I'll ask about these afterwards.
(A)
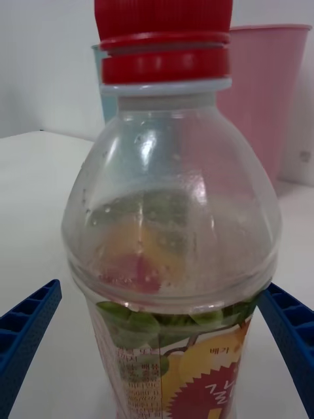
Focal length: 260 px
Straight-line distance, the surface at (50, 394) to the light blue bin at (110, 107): 38 cm.
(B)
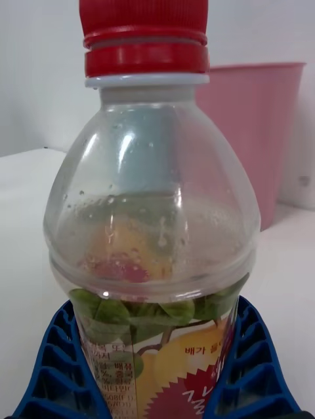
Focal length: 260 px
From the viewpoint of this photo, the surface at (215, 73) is 29 cm away.
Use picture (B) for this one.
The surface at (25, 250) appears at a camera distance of 37 cm.
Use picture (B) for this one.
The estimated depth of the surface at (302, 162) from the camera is 42 cm.
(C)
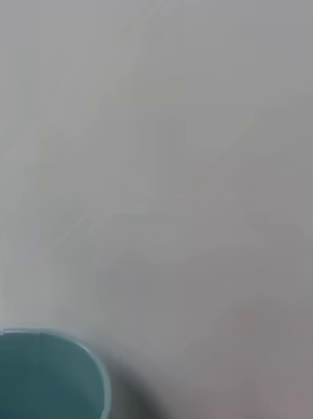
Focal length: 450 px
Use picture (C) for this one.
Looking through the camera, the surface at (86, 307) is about 35 cm away.
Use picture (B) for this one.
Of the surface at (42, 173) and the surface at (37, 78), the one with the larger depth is the surface at (37, 78).
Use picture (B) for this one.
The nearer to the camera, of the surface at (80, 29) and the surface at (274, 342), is the surface at (274, 342).
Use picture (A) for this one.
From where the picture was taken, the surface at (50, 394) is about 17 cm away.
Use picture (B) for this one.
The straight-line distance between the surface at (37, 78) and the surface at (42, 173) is 35 cm.
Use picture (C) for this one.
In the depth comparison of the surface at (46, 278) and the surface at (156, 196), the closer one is the surface at (156, 196).
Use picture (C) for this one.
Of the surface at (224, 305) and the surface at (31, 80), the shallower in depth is the surface at (224, 305).
